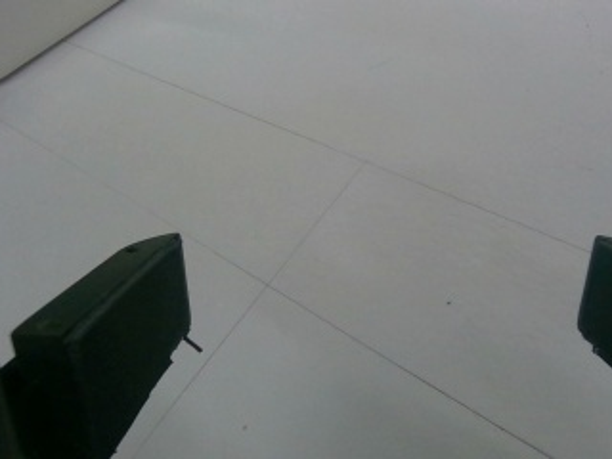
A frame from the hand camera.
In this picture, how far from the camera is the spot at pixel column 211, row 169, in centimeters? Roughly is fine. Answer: 27 cm
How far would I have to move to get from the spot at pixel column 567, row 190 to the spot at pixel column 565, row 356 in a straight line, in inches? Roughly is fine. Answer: 4 in
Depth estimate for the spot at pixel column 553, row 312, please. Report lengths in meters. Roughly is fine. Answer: 0.18 m
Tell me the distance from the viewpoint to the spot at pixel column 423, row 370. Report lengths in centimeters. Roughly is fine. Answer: 18 cm
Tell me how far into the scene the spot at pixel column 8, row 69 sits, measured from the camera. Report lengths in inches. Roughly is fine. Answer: 15 in
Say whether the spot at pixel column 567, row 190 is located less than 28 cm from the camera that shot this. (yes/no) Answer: yes
